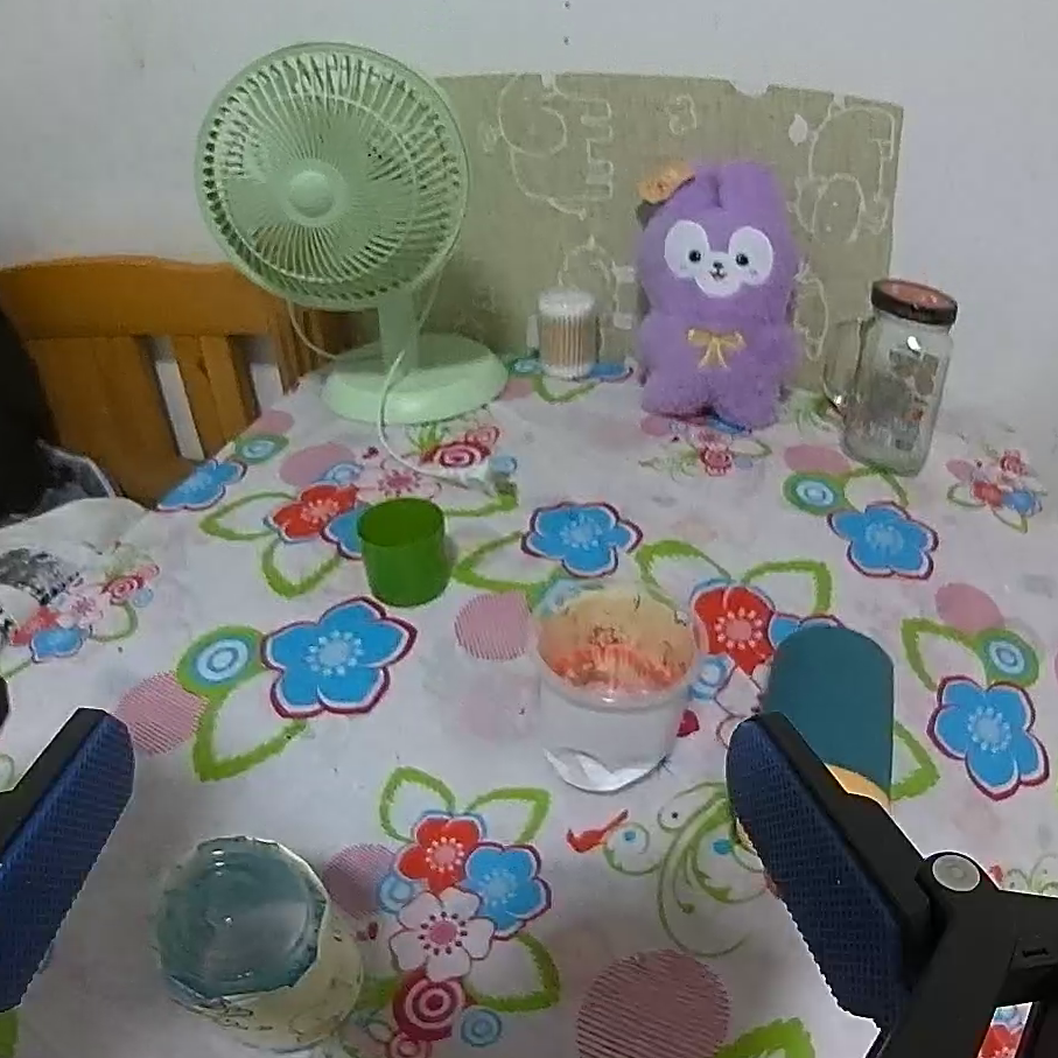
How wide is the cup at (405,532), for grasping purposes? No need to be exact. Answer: 0.05m
